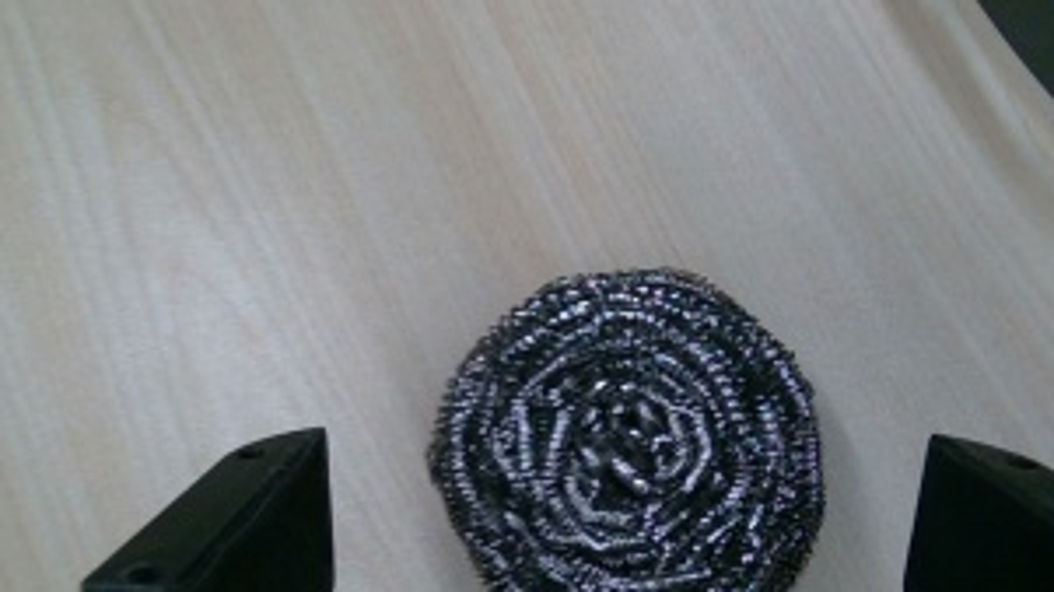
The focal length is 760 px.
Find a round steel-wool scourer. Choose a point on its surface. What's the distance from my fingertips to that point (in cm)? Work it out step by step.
Where the fingertips would meet: at (605, 457), depth ≈ 11.2 cm
Round steel-wool scourer: at (625, 450), depth ≈ 10.7 cm
Ahead = object depth − fingertip depth = 10.7 − 11.2 = -0.5 cm
Right of the fingertips ≈ 0.2 cm
Down from the fingertips ≈ -0.1 cm
Distance = √(ahead² + right² + down²) = √((-0.5)² + 0.2² + (-0.1)²) = 0.5 cm
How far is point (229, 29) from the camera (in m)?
0.157
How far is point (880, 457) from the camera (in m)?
0.141
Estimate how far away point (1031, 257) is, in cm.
14.3
